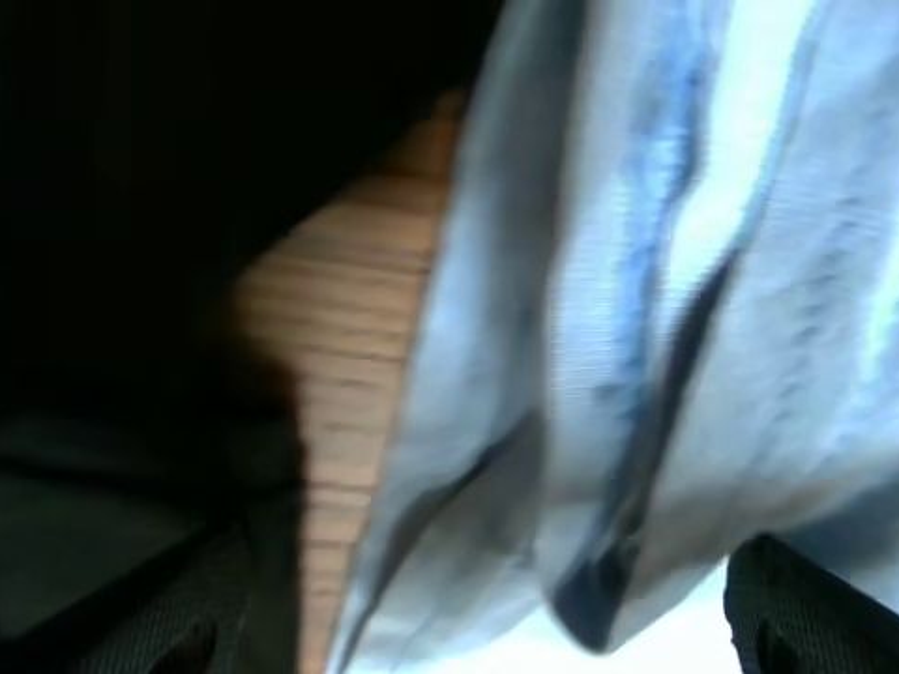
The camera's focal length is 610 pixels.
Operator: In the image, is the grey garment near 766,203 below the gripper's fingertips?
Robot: No.
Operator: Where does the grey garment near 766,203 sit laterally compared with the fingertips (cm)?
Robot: It comes to 3.7 centimeters to the right.
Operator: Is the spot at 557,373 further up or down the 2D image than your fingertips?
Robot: The spot at 557,373 is further up in the 2D image.
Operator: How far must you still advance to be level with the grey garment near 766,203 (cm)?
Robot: The grey garment near 766,203 is 0.8 centimeters ahead.
